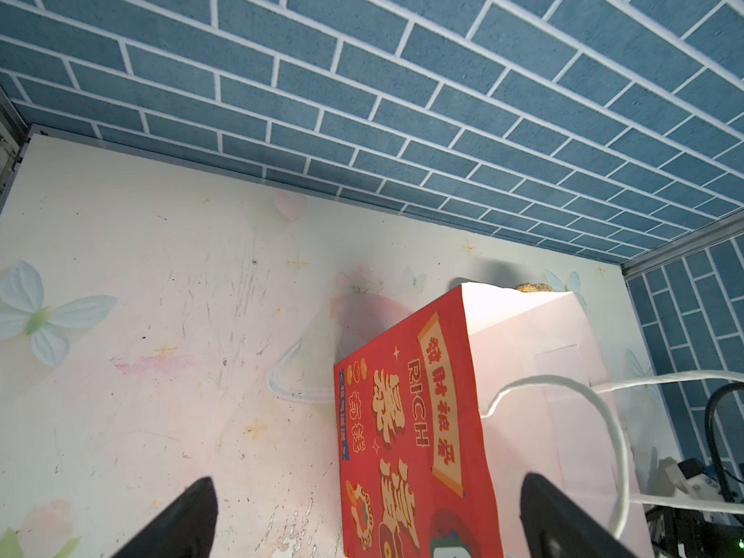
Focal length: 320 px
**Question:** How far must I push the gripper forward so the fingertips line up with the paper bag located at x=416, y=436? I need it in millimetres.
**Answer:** about 109 mm

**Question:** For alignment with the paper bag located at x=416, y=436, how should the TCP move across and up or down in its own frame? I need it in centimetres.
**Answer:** right 3.8 cm, then down 10.1 cm

